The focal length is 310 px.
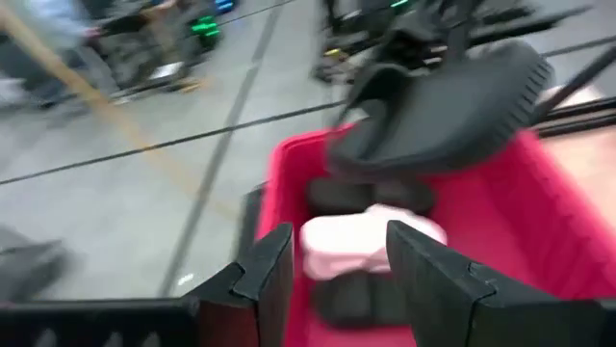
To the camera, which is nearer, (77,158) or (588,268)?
(588,268)

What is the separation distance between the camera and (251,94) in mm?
3353

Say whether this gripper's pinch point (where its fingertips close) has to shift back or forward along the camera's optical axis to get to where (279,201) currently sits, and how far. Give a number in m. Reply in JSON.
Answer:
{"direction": "forward", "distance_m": 0.447}

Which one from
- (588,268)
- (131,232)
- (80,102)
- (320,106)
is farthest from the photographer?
(80,102)

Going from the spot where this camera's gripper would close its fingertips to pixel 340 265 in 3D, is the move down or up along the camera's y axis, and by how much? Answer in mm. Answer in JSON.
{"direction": "down", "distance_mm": 146}

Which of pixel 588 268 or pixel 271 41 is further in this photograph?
pixel 271 41

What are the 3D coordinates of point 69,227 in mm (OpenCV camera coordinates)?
(-2042, 434, 2615)

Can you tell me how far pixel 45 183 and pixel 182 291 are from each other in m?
2.610

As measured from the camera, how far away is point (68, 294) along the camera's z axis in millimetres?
2087

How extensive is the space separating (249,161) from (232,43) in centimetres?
293.5

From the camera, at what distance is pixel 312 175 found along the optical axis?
0.677 m

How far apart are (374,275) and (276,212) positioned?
0.702 feet

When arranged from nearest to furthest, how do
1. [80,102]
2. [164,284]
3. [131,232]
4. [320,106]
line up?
1. [164,284]
2. [131,232]
3. [320,106]
4. [80,102]

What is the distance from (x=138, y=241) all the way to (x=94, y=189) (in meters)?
1.098

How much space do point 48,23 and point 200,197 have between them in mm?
3849

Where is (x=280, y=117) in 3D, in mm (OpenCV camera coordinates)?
(-274, -544, 2857)

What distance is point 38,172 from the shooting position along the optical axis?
355.6cm

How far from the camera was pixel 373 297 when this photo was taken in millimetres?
537

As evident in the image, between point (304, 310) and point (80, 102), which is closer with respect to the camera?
point (304, 310)

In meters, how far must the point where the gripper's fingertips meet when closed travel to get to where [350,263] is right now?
0.485

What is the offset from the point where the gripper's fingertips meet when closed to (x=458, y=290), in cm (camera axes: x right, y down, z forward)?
(2.1, 0.5, -4.4)

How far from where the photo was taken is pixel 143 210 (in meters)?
2.493

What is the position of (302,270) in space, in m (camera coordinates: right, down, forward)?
(-0.015, 0.179, 0.597)

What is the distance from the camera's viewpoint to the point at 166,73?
4.185m

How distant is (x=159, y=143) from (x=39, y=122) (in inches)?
118.62

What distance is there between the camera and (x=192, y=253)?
6.672ft

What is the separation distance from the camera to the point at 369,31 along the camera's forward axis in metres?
0.422
